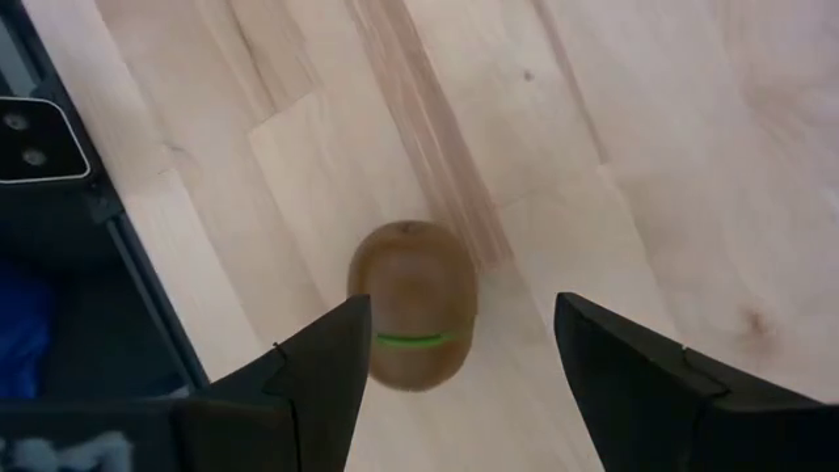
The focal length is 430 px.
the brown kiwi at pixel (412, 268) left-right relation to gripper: left
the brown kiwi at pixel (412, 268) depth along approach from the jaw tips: 4.0 centimetres
